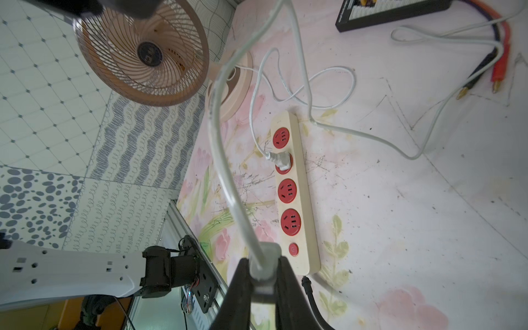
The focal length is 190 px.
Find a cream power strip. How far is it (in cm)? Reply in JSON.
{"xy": [302, 199], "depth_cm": 28.4}
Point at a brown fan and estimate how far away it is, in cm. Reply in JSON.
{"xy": [143, 54], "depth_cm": 37.4}
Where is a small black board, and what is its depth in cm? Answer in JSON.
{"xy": [391, 11], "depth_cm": 25.5}
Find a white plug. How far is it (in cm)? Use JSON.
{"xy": [281, 158], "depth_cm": 29.1}
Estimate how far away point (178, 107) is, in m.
0.65
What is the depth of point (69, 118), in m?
0.49
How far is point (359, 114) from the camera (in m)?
0.27
